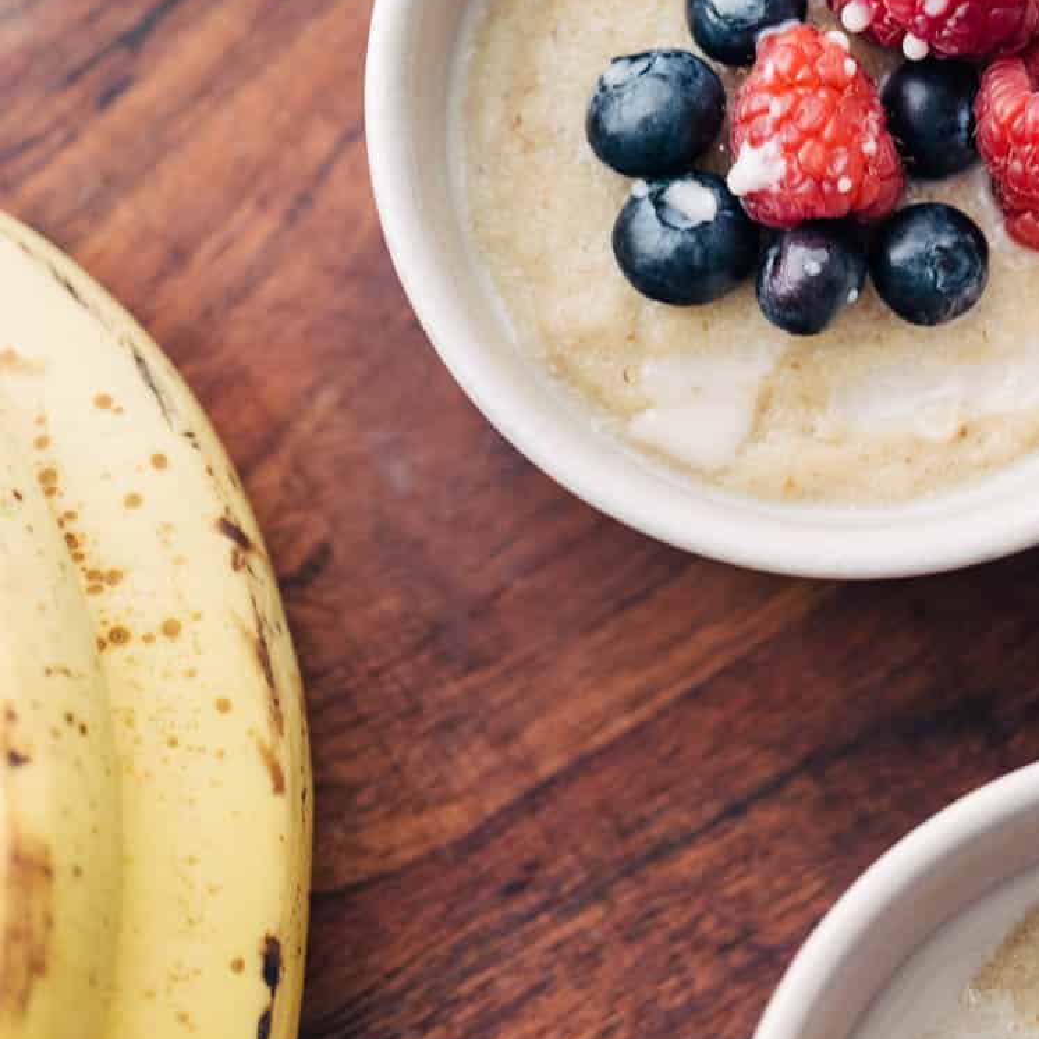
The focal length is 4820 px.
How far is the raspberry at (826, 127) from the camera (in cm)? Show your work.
Edges: (800, 23), (800, 227)
Real size ≈ 2.3 cm
Size in pixels = 227 − 23 = 204 px
Depth = focal length × real size / size in pixels = 4820 × 2.3 / 204 = 54.3 cm
